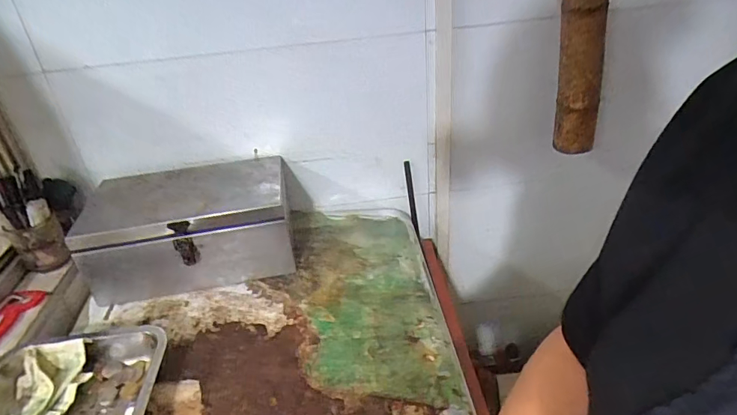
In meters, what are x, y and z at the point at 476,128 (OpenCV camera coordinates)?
(0.209, -0.153, 0.920)

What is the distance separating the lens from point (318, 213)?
89.9 centimetres

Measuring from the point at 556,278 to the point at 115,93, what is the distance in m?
0.958

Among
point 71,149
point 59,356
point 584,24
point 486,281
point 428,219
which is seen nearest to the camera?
point 59,356

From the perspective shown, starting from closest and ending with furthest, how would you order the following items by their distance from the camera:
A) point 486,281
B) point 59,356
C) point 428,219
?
point 59,356 < point 428,219 < point 486,281

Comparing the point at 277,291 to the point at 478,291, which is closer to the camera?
the point at 277,291

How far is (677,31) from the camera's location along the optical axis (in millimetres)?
784

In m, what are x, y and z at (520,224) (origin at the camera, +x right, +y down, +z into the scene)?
(0.322, 0.036, 1.005)

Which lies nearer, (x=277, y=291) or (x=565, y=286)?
(x=277, y=291)

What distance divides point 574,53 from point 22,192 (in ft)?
2.840

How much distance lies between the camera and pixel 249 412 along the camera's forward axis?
553mm

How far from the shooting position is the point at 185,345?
64.9cm

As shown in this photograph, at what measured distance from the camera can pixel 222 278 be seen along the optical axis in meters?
0.736

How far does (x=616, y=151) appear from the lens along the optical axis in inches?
35.10

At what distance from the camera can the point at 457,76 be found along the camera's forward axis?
811 mm

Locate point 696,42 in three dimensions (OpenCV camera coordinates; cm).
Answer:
(55.7, -28.1, 80.9)

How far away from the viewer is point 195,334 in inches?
26.05

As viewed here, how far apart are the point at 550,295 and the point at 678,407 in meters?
0.966

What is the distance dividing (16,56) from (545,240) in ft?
3.319

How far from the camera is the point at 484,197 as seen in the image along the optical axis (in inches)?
37.60

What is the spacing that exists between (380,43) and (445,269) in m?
0.500

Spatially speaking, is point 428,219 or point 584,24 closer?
point 584,24

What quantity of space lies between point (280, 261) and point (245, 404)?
0.768 ft
